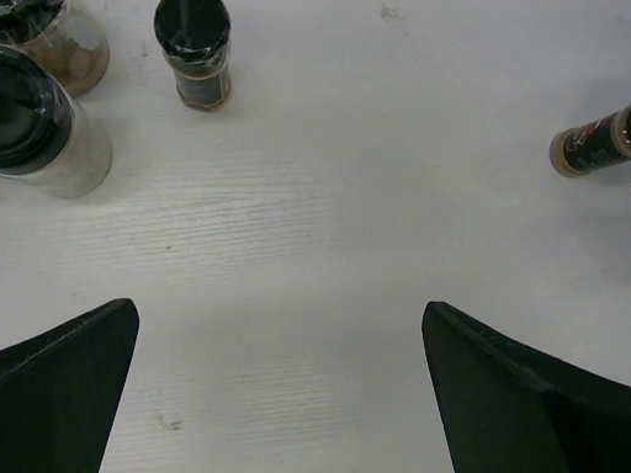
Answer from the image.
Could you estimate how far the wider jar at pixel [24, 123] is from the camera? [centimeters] 23.6cm.
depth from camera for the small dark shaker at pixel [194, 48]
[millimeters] 258mm.
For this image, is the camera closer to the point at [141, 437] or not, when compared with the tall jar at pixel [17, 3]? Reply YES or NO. NO.
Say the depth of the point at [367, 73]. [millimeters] 382mm.
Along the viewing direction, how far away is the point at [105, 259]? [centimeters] 34.1cm.
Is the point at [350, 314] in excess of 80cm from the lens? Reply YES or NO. NO.
